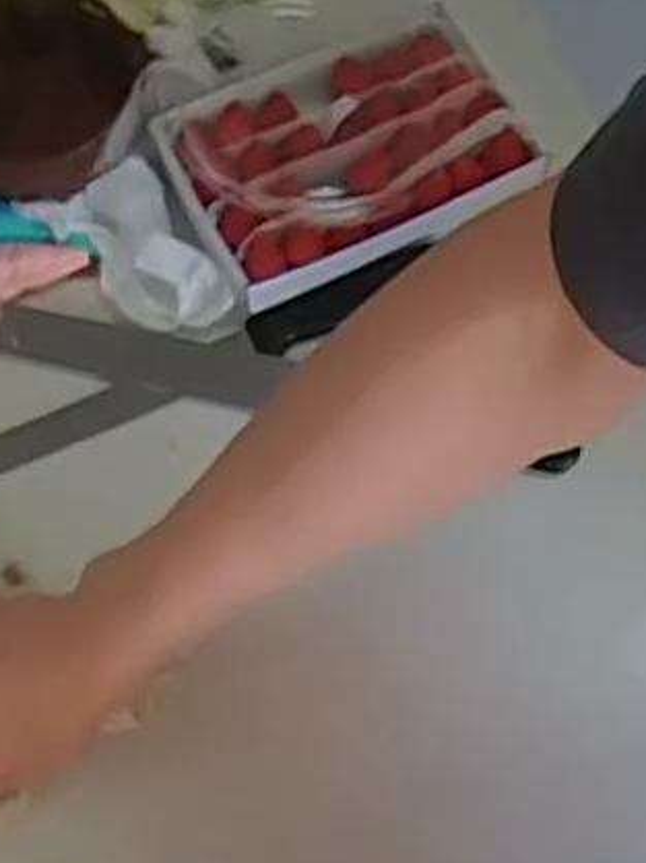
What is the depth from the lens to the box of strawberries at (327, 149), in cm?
69.3
